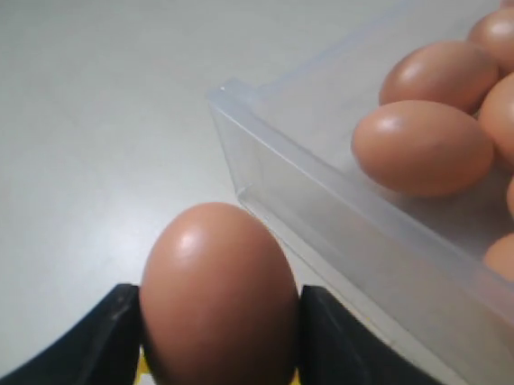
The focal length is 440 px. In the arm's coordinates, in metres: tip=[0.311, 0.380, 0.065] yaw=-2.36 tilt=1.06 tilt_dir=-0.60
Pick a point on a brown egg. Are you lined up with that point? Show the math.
Brown egg: pixel (218, 295)
Going straight down, the gripper lands at: (222, 315)
Gap right in the picture: about 0.006 m
Gap up in the picture: about -0.006 m (measured in the arm's xy plane; from this camera angle, the point appears above the landing spot)
Picture right, in the arm's axes = (cos(yaw), sin(yaw)) = (cos(-2.36), sin(-2.36)) = (-0.710, -0.704)
Picture up, in the arm's axes = (-sin(yaw), cos(yaw)) = (0.704, -0.710)
Move = gap right * picture right + gap up * picture up = 0.006 * (-0.710, -0.704) + (-0.006) * (0.704, -0.710) = (-0.008, 0.000) m
Target = tip + move = (0.311, 0.380) + (-0.008, 0.000) = (0.303, 0.380) m
Length of the move = sqrt((-0.008)^2 + 0.000^2) = 0.008 m
Lined up (within 0.02 m)? 0.008 < 0.02, so yes
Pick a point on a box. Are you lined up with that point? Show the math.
Box: pixel (392, 252)
Going straight down, the gripper lands at: (222, 315)
Gap right in the picture: about 0.051 m
Gap up in the picture: about 0.030 m
Picture right, in the arm's axes = (cos(yaw), sin(yaw)) = (cos(-2.36), sin(-2.36)) = (-0.710, -0.704)
Picture up, in the arm's axes = (-sin(yaw), cos(yaw)) = (0.704, -0.710)
Move = gap right * picture right + gap up * picture up = 0.051 * (-0.710, -0.704) + 0.030 * (0.704, -0.710) = (-0.015, -0.057) m
Target = tip + move = (0.311, 0.380) + (-0.015, -0.057) = (0.296, 0.323) m
Length of the move = sqrt((-0.015)^2 + (-0.057)^2) = 0.059 m
Lined up (within 0.02 m)? 0.059 >= 0.02, so no
